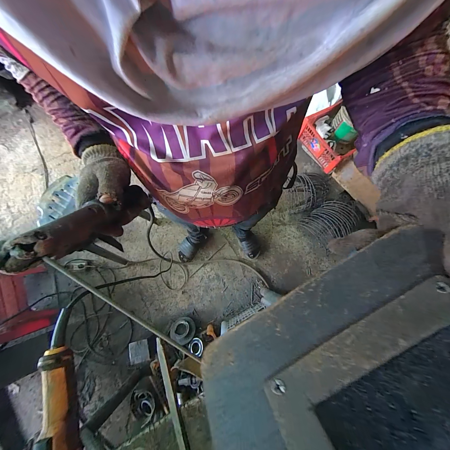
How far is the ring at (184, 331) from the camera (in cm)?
108.0
